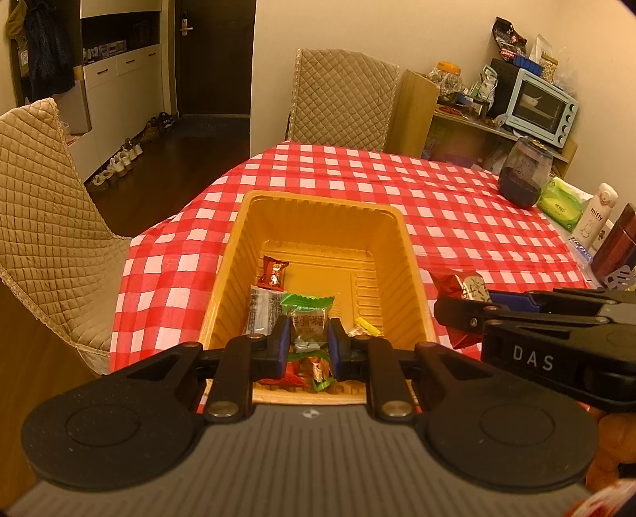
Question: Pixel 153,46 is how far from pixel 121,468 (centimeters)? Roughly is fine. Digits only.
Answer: 319

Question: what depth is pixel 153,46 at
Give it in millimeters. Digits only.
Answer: 2043

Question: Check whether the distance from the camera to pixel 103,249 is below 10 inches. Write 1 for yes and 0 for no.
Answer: 0

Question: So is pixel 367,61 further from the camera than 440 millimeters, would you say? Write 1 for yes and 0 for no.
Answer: 1

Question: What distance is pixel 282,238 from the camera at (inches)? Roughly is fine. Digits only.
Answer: 17

